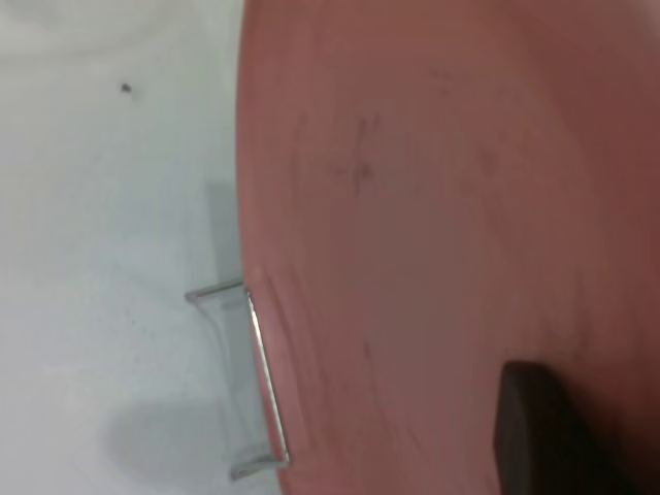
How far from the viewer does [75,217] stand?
1.006 ft

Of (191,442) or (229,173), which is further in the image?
(229,173)

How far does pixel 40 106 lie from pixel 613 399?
29.7cm

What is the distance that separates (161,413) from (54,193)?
0.387ft

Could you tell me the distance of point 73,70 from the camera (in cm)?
32.4

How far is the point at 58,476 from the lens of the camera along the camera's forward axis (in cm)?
27.7

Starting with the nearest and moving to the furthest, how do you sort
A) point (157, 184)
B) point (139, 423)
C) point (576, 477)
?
point (576, 477) → point (139, 423) → point (157, 184)

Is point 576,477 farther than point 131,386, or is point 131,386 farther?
point 131,386

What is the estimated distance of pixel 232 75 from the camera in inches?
13.90

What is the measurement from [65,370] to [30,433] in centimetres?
3.0

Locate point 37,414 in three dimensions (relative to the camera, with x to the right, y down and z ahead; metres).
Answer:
(-0.127, 0.072, 0.281)

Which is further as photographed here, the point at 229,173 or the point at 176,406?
the point at 229,173

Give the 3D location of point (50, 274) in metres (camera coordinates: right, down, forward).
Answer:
(-0.129, 0.010, 0.296)

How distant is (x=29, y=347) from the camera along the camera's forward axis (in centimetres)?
28.6

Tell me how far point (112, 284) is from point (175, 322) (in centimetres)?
3.5

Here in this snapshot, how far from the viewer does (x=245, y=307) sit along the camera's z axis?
32.3cm

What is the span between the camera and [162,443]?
295mm

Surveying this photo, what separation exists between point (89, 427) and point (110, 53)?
19.0cm

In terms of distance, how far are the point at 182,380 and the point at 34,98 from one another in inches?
6.20

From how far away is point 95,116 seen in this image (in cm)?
32.2

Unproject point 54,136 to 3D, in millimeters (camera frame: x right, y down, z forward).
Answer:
(-134, -57, 312)

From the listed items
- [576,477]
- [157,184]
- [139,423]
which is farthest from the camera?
[157,184]

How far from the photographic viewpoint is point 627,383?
10.5 centimetres
